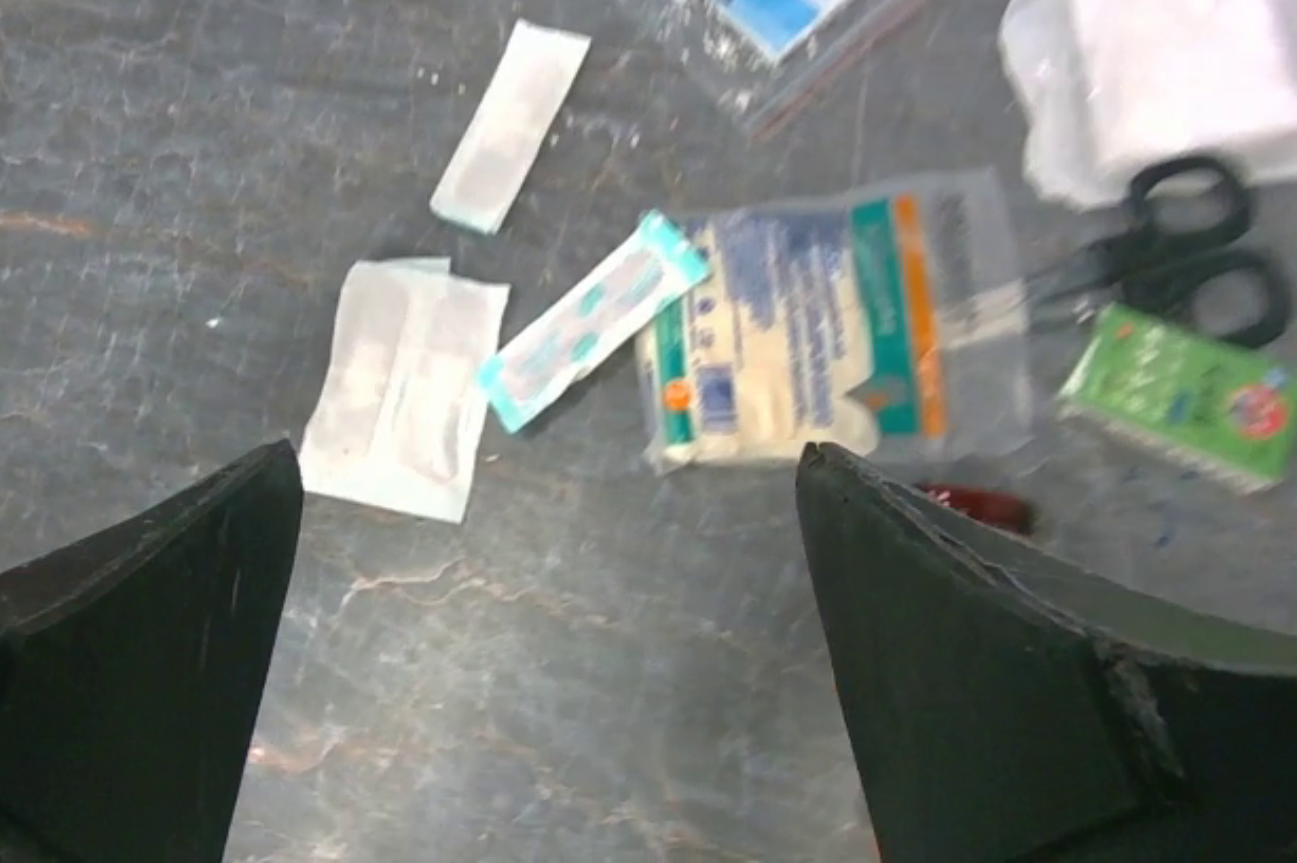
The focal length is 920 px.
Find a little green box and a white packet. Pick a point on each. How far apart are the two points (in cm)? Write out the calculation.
Little green box: at (1188, 398), depth ≈ 26.0 cm
White packet: at (405, 388), depth ≈ 32.7 cm
Difference across the image ≈ 23.5 cm
Depth difference = 32.7 − 26.0 = 6.7 cm
Distance = √(difference across the image² + depth difference²) = √(23.5² + 6.7²) = 24.4 cm
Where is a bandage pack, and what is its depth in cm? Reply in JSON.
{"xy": [838, 335], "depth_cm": 29.5}
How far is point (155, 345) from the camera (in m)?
0.365
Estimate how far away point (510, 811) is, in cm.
28.6
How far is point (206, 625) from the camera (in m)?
0.109
